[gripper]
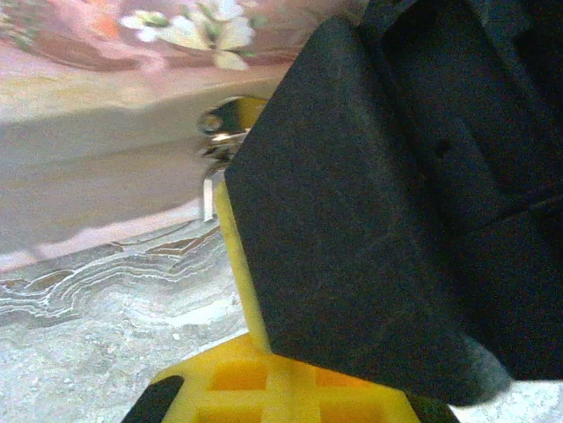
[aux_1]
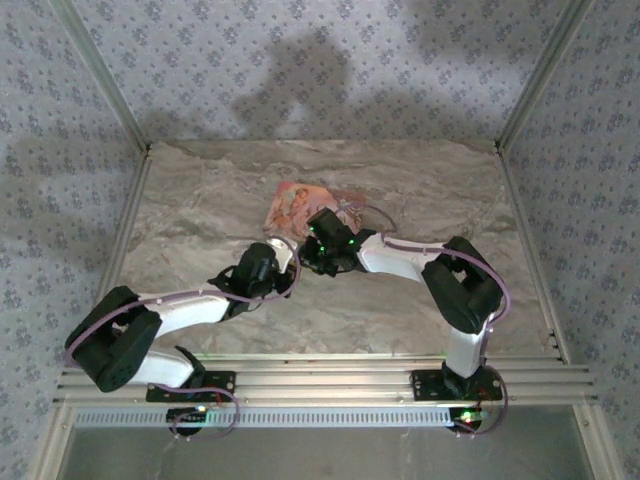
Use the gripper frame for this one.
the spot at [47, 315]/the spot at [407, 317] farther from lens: The spot at [47, 315].
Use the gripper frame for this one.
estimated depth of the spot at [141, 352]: 13.7 centimetres.
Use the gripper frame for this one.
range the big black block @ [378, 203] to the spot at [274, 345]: 3.3 centimetres.
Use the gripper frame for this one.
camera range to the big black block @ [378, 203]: 4.6 centimetres.
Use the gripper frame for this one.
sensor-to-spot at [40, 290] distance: 13.9 centimetres.
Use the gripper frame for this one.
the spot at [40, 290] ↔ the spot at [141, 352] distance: 4.9 centimetres.
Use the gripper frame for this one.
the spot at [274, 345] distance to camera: 6.2 centimetres.
